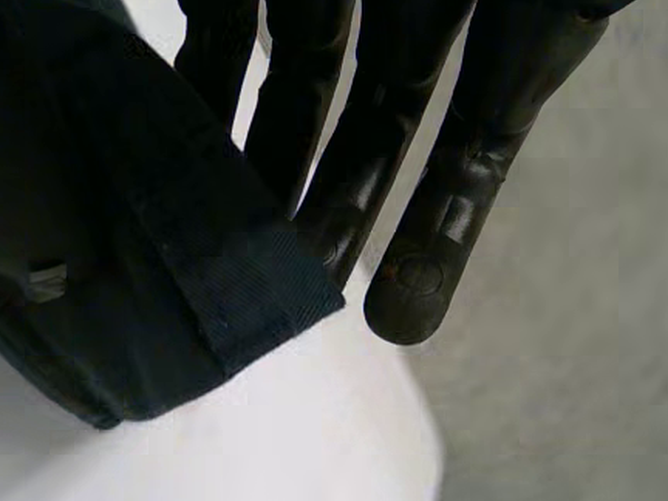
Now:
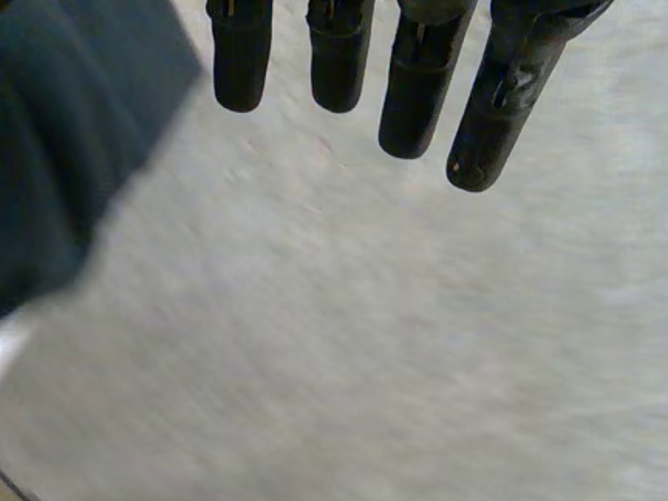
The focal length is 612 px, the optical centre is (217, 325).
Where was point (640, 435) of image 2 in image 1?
out of view
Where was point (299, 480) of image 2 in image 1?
out of view
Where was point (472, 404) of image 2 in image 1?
out of view
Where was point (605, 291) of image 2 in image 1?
out of view
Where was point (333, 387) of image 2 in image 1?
out of view
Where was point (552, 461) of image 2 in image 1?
out of view
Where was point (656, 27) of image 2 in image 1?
out of view
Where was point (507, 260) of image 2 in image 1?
out of view
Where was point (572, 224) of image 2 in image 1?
out of view
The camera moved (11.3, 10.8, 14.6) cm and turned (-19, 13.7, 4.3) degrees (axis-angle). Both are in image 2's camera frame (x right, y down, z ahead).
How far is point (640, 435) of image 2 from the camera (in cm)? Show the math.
In image 1: out of view, so can't triangulate
Depth by eye ≈ 71.6 cm
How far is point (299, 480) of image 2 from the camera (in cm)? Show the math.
In image 1: out of view, so can't triangulate
Depth by eye ≈ 90.0 cm
